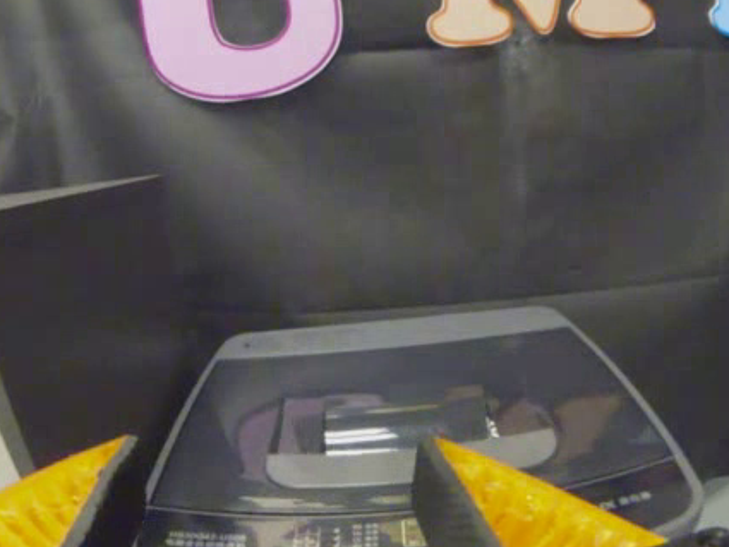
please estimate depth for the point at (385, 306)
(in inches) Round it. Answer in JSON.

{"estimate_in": 28}

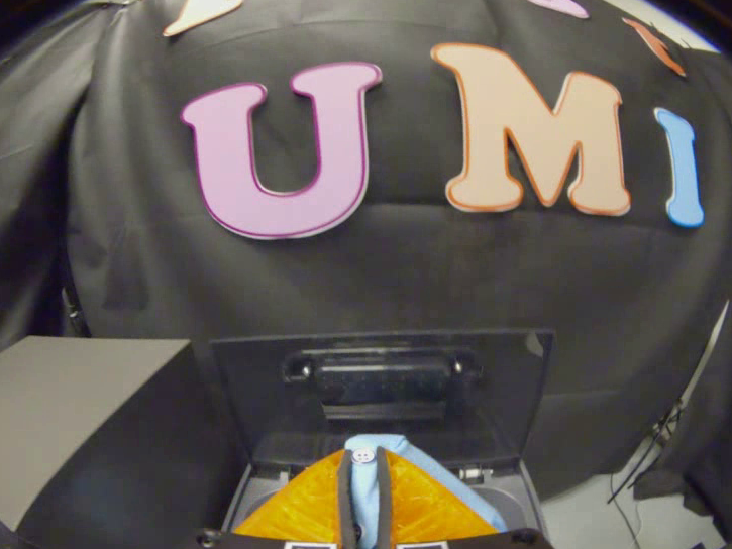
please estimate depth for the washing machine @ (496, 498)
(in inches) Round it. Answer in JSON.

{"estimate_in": 11}

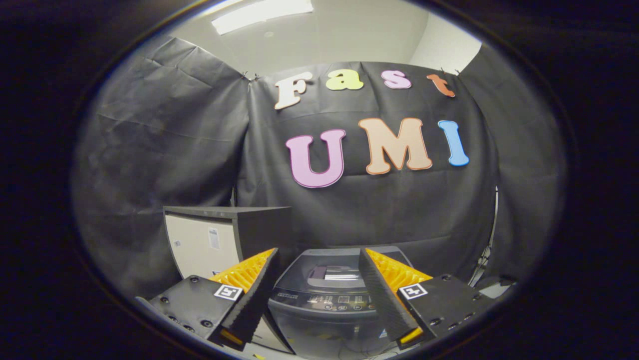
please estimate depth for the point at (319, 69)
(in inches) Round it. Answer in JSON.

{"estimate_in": 28}

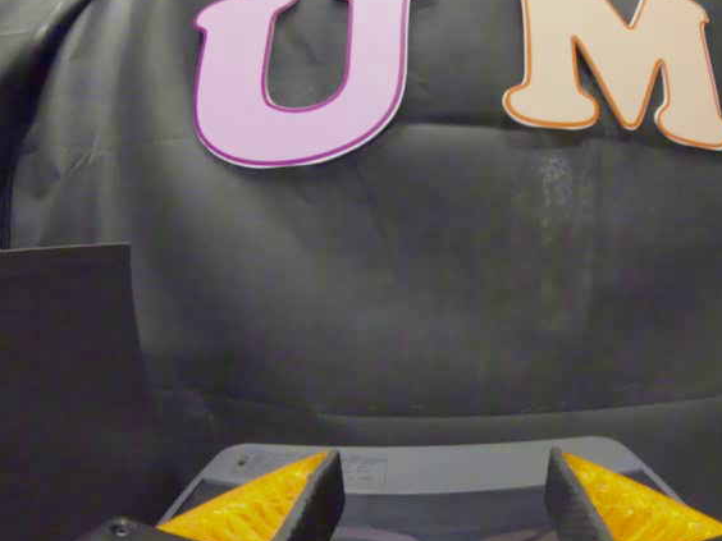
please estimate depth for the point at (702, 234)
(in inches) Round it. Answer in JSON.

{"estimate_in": 15}

